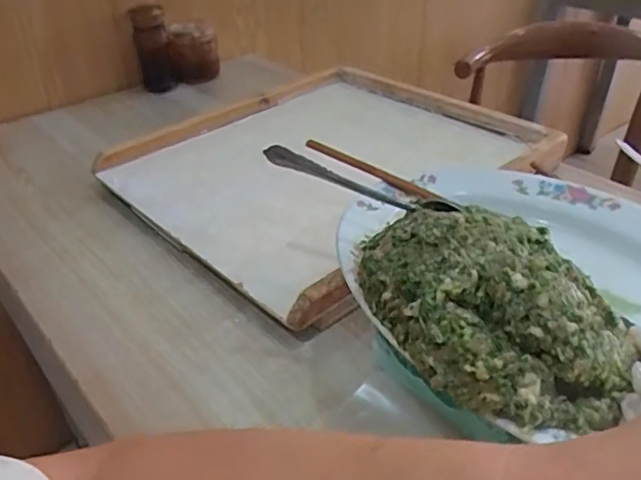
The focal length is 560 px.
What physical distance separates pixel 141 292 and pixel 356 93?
0.453 metres

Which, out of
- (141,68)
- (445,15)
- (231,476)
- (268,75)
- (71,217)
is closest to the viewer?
(231,476)

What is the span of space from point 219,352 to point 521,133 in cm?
48.2

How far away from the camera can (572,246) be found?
44.3 centimetres

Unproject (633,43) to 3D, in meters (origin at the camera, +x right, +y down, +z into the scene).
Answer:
(0.627, -0.393, 1.124)

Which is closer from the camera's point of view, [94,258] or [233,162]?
[94,258]

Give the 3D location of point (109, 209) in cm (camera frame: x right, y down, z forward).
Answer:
(-24.0, -3.5, 63.8)

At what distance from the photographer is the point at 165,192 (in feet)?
2.046

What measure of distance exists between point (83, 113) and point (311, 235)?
48.7 cm

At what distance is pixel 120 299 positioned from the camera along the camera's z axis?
53.0 cm

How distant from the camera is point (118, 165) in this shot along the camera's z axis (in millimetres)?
668

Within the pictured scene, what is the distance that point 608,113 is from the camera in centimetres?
218.6

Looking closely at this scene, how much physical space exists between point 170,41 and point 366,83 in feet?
0.986

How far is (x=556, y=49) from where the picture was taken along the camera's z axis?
113.6 cm

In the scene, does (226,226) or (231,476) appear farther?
(226,226)

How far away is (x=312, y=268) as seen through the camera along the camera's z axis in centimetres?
52.6

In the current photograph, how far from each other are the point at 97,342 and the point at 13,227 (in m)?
0.221

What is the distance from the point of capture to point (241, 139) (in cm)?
75.2

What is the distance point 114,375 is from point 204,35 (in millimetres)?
595

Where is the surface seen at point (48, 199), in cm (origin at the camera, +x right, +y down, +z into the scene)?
(-32.1, -4.8, 66.1)

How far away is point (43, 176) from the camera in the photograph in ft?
2.315

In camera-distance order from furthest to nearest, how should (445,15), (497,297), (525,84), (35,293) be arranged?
(525,84) > (445,15) > (35,293) > (497,297)

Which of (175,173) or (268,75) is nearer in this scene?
(175,173)
